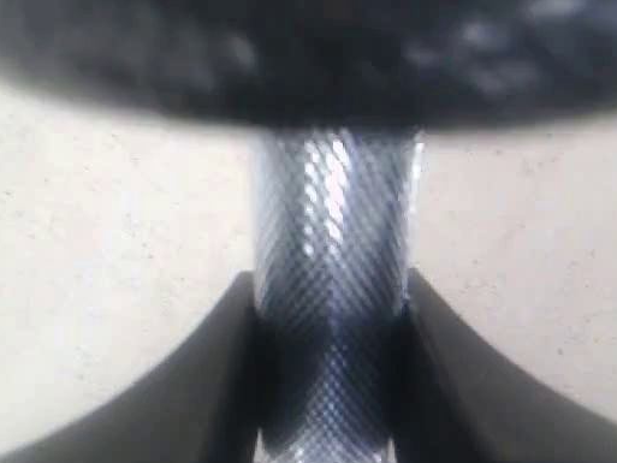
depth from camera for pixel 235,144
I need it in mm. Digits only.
201
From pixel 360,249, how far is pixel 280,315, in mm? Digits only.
18
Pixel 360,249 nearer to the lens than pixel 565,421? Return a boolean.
False
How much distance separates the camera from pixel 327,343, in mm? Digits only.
98
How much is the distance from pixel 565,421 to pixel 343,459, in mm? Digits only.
46
